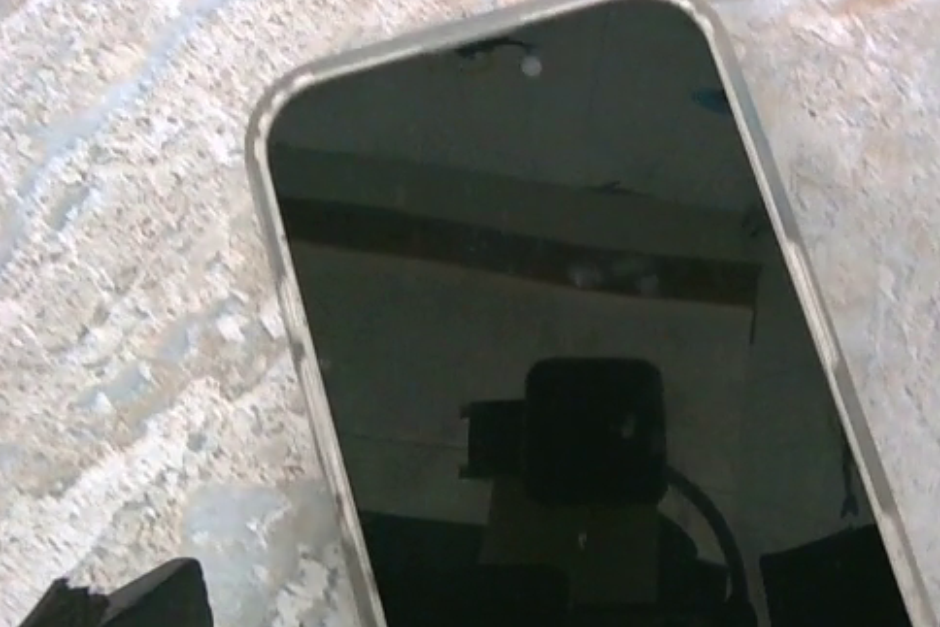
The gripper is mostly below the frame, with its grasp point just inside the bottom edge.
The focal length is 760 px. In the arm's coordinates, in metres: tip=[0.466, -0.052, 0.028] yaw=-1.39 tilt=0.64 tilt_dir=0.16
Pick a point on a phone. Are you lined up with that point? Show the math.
Phone: pixel (630, 561)
Where the gripper would land, going straight down: (577, 587)
Offset right in the image ~ 0.007 m
Offset up in the image ~ 0.003 m
Image right, in the arm's axes = (cos(yaw), sin(yaw)) = (cos(-1.39), sin(-1.39)) = (0.180, -0.984)
Image up, in the arm's axes = (-sin(yaw), cos(yaw)) = (0.984, 0.180)
Move = offset right * image right + offset up * image up = 0.007 * (0.180, -0.984) + 0.003 * (0.984, 0.180) = (0.004, -0.006) m
New position = tip + move = (0.466, -0.052) + (0.004, -0.006) = (0.470, -0.058) m
Distance to move = sqrt(0.004**2 + (-0.006)**2) = 0.007 m
Lined up (within 0.02 m)? 0.007 < 0.02, so yes
